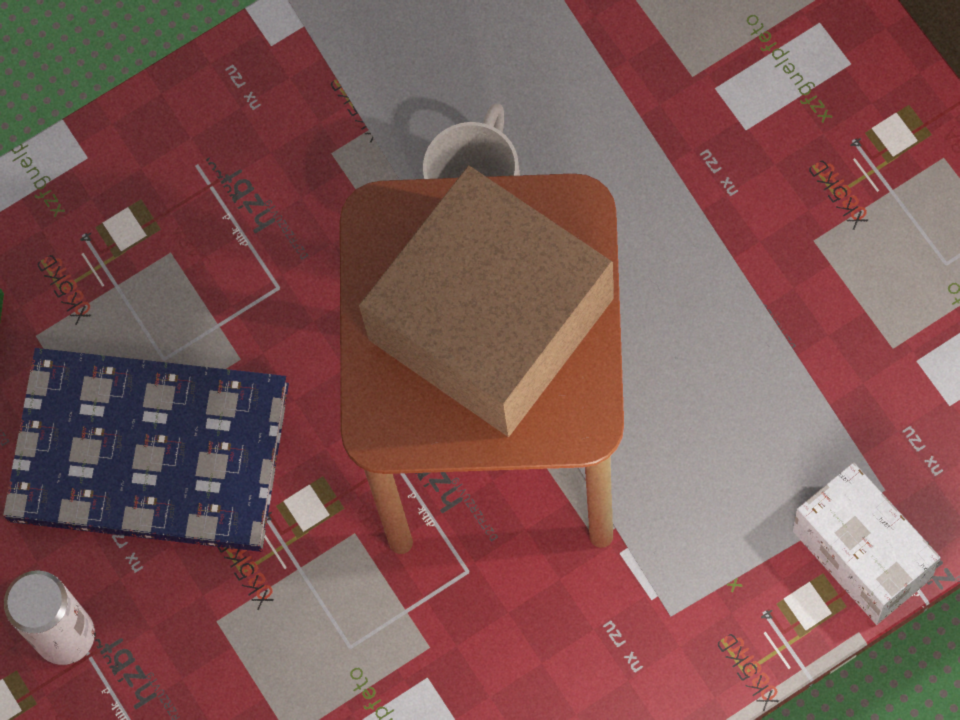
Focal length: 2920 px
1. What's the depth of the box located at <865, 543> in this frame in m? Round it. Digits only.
2.4
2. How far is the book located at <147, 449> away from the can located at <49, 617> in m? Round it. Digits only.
0.2
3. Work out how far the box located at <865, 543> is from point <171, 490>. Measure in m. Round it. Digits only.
0.6
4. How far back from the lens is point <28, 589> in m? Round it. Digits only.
2.4
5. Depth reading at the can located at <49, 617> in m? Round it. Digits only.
2.4
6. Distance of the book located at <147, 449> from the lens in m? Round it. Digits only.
2.6
